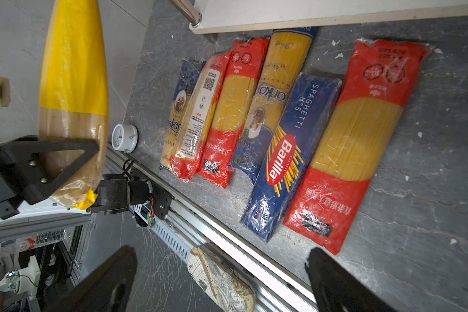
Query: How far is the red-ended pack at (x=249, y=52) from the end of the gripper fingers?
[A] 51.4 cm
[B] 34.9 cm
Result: [B]
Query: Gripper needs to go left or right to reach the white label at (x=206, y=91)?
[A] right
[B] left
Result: [B]
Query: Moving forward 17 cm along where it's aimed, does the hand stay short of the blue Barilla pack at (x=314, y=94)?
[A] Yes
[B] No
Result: [A]
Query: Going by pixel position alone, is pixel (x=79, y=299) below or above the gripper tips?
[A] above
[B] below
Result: [B]
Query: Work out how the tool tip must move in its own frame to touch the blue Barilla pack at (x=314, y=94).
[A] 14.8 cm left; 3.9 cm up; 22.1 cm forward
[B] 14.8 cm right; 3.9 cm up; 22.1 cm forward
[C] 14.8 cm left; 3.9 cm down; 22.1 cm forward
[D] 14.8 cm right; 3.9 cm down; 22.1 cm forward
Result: [B]
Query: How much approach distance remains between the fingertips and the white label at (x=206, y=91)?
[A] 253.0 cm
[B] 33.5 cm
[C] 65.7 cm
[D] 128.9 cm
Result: [B]
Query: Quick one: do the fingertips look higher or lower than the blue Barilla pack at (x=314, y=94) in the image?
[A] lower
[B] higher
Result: [A]
